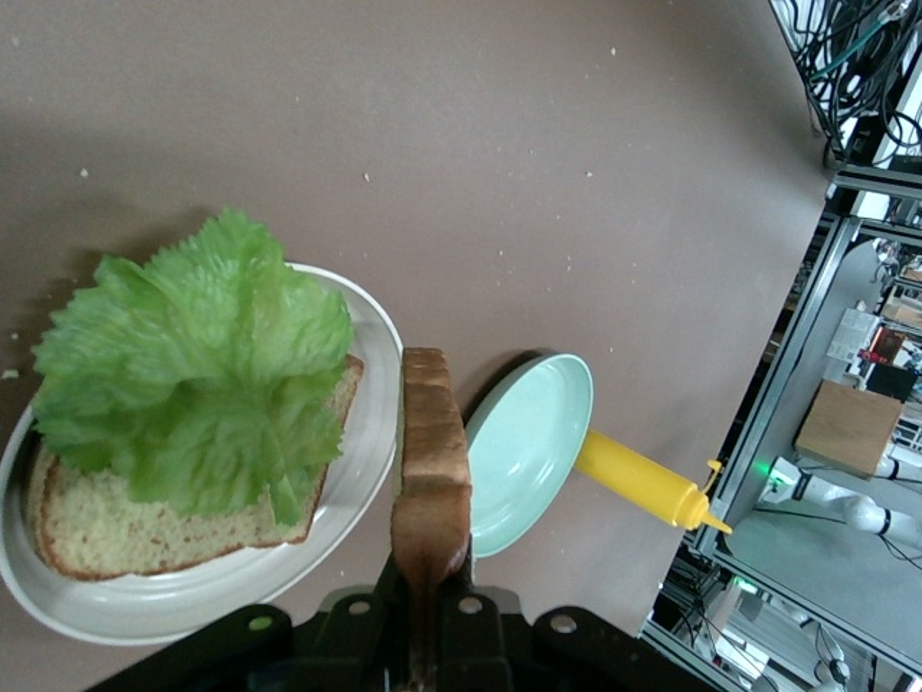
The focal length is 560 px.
Prompt: Would a ruler show the lettuce leaf as wider than 20cm? Write 1 for yes and 0 for no.
Response: 0

Prompt: What's the depth to the lettuce leaf, in cm?
Response: 22.7cm

Prompt: Work out how far the bottom bread slice is from the camera's viewpoint. In cm, please.
Response: 24.0cm

